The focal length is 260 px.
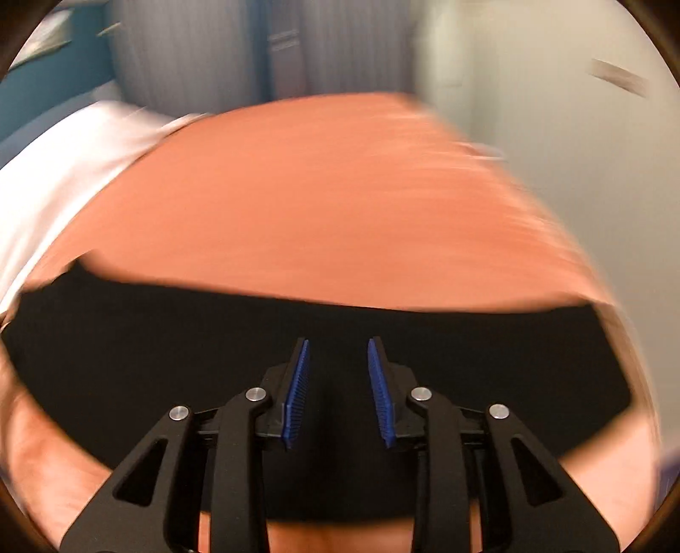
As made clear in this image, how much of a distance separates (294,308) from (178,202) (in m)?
0.407

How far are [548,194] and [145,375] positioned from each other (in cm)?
165.5

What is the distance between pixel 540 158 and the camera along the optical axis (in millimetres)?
1010

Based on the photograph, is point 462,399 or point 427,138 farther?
point 427,138

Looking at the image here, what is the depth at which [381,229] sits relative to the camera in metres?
0.302

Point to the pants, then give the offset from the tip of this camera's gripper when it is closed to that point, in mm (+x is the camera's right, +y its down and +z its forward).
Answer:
[170,362], offset (-146, 35, 56)

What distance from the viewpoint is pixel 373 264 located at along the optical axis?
0.859 feet

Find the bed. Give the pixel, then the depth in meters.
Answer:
(319, 192), 0.382 meters

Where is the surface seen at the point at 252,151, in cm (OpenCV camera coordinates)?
(-22.1, -33.3, 59.4)

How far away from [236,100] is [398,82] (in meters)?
1.244

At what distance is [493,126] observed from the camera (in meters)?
1.395

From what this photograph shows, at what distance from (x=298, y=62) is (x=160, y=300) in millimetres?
1980

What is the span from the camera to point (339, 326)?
8.20 inches

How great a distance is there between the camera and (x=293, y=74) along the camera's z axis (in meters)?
1.467

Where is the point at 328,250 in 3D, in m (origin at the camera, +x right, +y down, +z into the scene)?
(-0.010, -0.032, 0.284)

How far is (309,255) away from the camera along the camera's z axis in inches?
11.11

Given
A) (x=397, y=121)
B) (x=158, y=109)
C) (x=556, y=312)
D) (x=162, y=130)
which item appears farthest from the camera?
(x=158, y=109)

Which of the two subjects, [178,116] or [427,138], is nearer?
[427,138]

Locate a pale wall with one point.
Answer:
[553,128]

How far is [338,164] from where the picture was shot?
450 millimetres

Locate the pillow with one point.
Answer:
(64,162)
